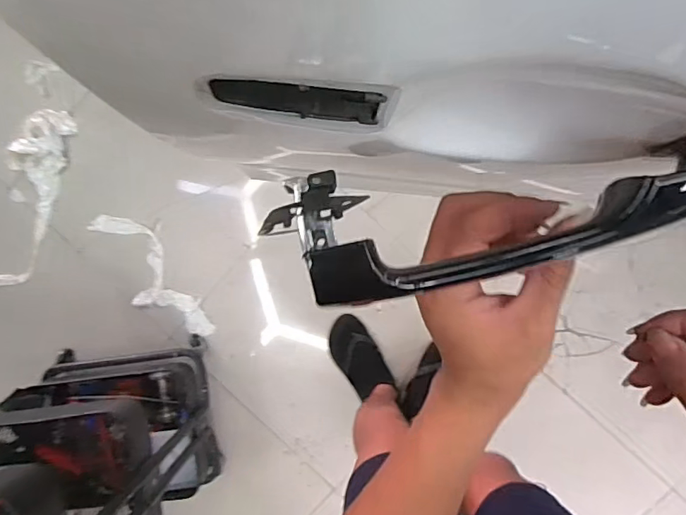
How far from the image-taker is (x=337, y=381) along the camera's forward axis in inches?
54.69

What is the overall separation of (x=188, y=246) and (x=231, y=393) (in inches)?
16.84

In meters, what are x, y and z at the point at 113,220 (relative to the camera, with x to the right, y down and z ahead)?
(-0.613, -0.098, 1.292)

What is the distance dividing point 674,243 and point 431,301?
127.3 centimetres

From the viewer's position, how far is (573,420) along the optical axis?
1.361m

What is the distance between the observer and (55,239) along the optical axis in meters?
1.325

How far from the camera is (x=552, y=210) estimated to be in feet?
0.905

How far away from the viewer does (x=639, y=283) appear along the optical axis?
1.324 metres

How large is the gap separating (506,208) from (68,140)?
4.302 ft

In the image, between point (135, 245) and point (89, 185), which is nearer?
point (89, 185)

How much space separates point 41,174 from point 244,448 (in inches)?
36.80

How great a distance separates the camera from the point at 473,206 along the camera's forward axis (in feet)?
0.932

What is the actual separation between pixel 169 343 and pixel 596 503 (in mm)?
1216

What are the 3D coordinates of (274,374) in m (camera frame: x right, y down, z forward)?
(-0.196, 0.330, 1.390)

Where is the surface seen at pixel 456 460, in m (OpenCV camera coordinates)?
(0.072, 0.131, 0.325)

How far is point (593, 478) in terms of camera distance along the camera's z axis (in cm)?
135.1

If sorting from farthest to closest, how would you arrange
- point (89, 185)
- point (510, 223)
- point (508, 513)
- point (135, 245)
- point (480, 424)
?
point (135, 245)
point (89, 185)
point (508, 513)
point (480, 424)
point (510, 223)

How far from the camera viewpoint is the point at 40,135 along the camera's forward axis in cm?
123.9

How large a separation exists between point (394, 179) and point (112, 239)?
45.57 inches

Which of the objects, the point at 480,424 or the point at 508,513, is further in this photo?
the point at 508,513

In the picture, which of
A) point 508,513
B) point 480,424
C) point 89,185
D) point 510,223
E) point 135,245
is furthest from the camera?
point 135,245

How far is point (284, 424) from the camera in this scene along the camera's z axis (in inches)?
55.02

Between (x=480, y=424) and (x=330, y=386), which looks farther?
(x=330, y=386)
